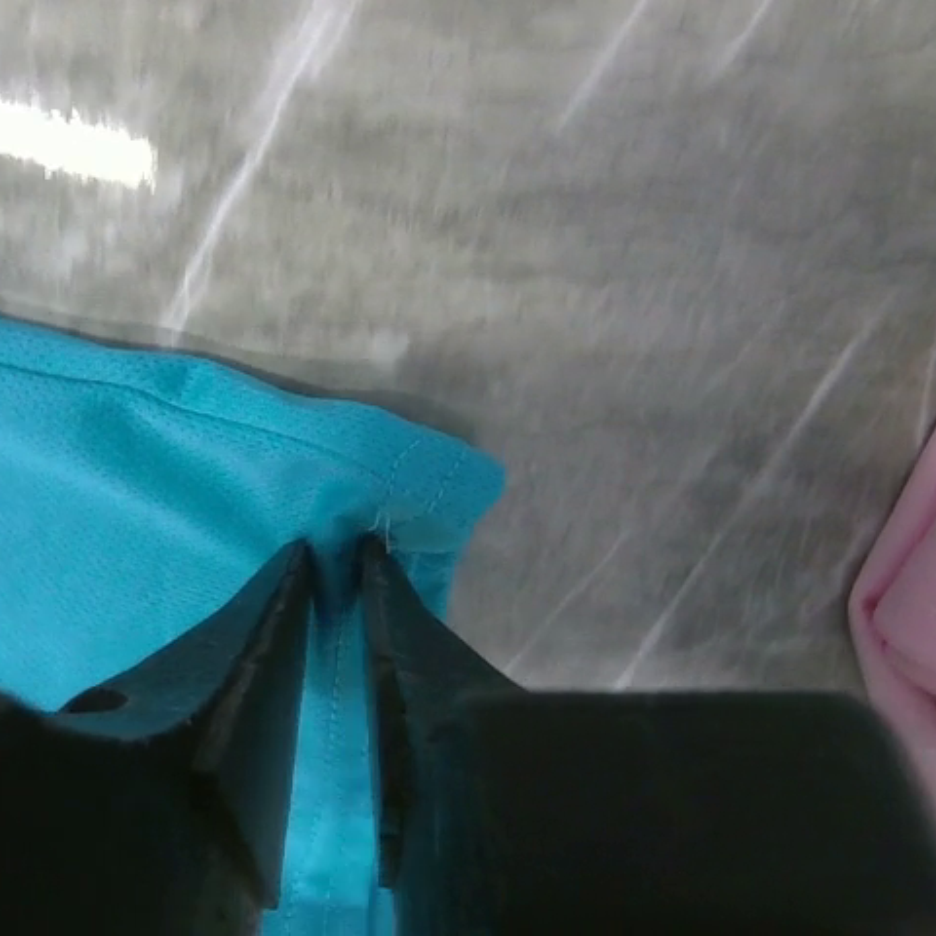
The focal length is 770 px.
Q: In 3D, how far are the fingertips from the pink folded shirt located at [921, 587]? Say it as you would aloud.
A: one hundred nine millimetres
